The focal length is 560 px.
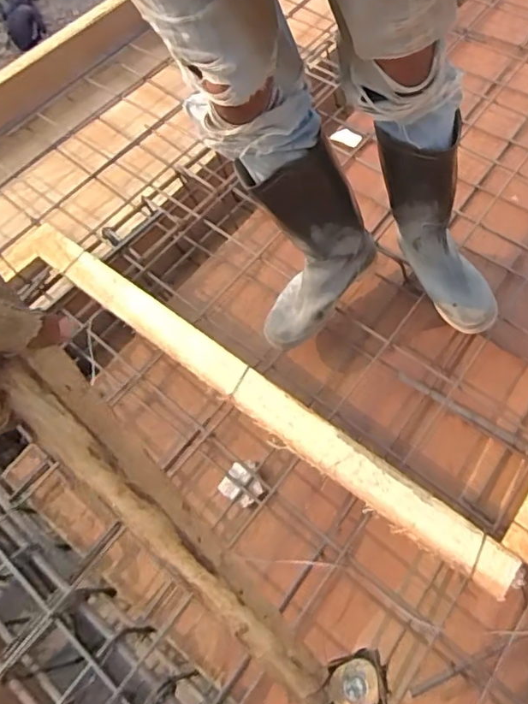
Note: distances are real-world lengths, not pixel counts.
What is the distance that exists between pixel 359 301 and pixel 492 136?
523 mm

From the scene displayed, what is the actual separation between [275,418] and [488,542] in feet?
1.15

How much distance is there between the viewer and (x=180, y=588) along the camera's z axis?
1.00 meters

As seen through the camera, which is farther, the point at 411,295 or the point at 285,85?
the point at 411,295

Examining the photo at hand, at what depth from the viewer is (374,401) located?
101.5cm

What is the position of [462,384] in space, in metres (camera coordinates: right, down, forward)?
(0.344, 0.052, 0.933)

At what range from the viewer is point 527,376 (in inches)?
37.71

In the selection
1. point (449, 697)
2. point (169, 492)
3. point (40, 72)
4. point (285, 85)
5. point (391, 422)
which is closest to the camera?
point (169, 492)

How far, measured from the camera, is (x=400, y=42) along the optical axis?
0.54 metres

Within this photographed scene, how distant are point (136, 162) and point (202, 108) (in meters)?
0.76

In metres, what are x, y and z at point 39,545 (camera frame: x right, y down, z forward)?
(-0.326, 0.279, 1.011)

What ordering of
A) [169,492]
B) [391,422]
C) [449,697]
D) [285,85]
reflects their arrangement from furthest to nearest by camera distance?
[391,422] > [449,697] > [285,85] > [169,492]

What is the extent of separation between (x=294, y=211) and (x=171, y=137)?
28.71 inches

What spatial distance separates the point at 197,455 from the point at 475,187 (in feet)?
2.55

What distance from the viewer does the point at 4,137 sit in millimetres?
1480

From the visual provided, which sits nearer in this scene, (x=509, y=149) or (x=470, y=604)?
(x=470, y=604)

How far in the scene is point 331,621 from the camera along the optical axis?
0.91 m

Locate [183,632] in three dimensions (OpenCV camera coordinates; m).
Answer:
(-0.102, 0.398, 0.951)

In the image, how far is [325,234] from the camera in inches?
33.99

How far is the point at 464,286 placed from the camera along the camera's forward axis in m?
0.92

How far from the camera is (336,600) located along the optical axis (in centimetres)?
91.8

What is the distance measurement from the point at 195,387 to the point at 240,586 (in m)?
0.57

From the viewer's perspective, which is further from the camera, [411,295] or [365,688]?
[411,295]
